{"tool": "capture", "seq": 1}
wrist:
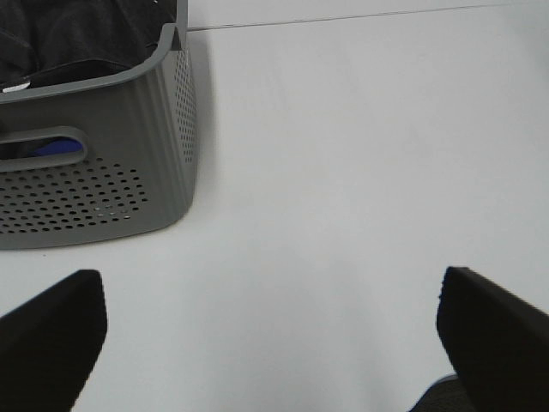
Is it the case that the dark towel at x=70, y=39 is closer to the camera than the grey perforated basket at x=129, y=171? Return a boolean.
False
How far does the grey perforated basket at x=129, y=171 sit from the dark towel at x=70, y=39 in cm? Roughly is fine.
23
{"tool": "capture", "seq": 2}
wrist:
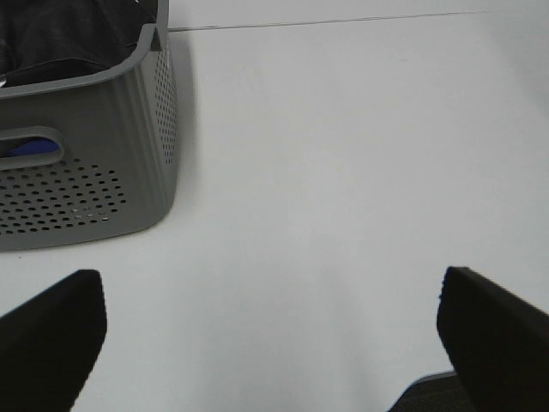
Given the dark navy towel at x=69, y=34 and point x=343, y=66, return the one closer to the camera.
dark navy towel at x=69, y=34
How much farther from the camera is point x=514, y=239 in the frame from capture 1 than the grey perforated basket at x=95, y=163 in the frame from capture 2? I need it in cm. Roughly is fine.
9
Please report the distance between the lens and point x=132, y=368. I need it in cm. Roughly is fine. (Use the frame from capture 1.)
35
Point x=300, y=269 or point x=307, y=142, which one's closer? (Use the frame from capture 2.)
point x=300, y=269
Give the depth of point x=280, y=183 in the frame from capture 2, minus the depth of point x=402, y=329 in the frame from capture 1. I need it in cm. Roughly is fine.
11
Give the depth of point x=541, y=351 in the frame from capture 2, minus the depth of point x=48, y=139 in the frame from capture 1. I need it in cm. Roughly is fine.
-23
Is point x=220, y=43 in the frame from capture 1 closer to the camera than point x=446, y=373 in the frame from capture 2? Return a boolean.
False
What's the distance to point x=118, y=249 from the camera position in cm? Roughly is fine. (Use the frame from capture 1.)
42
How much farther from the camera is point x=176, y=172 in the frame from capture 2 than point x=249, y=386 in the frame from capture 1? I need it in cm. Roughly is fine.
13
